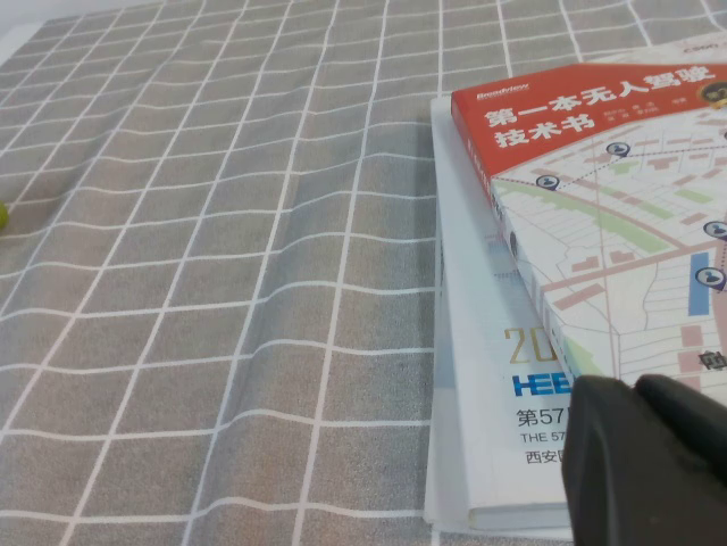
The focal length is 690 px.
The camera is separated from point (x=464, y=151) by 0.39m.
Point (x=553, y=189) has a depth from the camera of 0.32m.
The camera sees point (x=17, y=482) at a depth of 0.29m.
